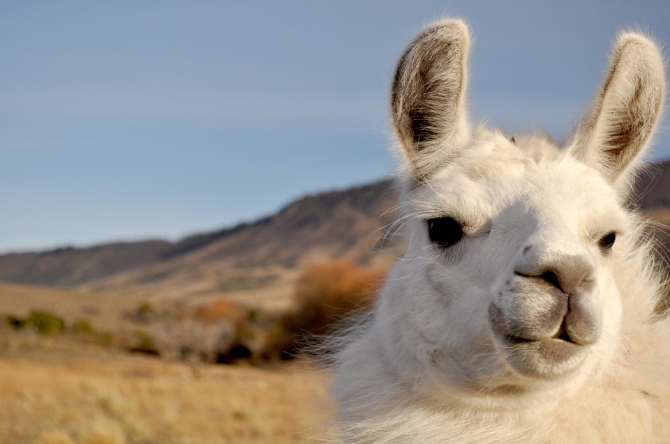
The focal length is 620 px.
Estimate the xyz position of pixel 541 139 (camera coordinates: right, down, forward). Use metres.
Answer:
(0.98, -0.40, 2.93)

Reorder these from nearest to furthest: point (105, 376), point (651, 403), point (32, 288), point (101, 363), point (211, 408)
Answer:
point (651, 403) → point (211, 408) → point (105, 376) → point (101, 363) → point (32, 288)

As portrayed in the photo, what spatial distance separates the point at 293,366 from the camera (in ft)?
13.8

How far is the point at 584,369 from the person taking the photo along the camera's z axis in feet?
7.66

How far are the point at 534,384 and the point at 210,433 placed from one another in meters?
11.6

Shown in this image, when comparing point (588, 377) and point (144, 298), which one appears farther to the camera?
point (144, 298)

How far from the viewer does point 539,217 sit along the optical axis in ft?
7.63

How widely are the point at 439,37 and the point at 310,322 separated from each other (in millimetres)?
43951

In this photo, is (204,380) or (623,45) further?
(204,380)

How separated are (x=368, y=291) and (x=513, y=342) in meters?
1.70

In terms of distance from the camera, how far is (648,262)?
10.2 ft

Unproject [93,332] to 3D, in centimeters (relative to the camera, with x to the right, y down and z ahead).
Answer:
(-1737, 799, 4431)

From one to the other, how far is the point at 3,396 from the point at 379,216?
50.6 ft

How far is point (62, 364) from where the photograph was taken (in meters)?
30.4

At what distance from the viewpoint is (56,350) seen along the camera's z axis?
113 feet

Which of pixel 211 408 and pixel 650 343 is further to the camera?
pixel 211 408

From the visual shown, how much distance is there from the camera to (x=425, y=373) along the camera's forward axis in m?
2.59

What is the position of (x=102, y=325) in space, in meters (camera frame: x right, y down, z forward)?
(-21.10, 9.45, 55.94)

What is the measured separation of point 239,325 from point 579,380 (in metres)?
44.9

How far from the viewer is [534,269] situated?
2.13 meters

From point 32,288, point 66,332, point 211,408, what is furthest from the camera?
point 32,288

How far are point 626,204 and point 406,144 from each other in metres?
1.24

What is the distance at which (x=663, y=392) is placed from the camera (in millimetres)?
2547
